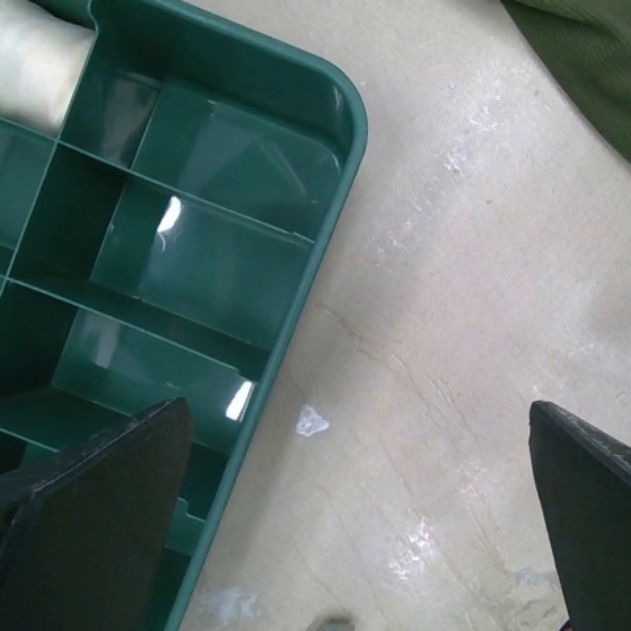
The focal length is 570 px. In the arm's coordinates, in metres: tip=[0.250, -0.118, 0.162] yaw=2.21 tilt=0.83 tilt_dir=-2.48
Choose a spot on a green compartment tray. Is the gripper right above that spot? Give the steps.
Green compartment tray: at (8, 312)
Going straight down, the gripper lands at: (377, 361)
Error right in the picture ≈ -0.155 m
Error up in the picture ≈ 0.025 m
Picture right, in the arm's axes = (cos(yaw), sin(yaw)) = (cos(2.21), sin(2.21)) = (-0.597, 0.803)
Picture up, in the arm's axes = (-sin(yaw), cos(yaw)) = (-0.803, -0.597)
Move = error right × picture right + error up × picture up = -0.155 × (-0.597, 0.803) + 0.025 × (-0.803, -0.597) = (0.072, -0.139) m
New position = tip + move = (0.250, -0.118) + (0.072, -0.139) = (0.322, -0.257) m
Distance to move = √(0.072² + (-0.139)²) = 0.157 m
Lined up (within 0.02 m)? 0.157 ≥ 0.02, so no
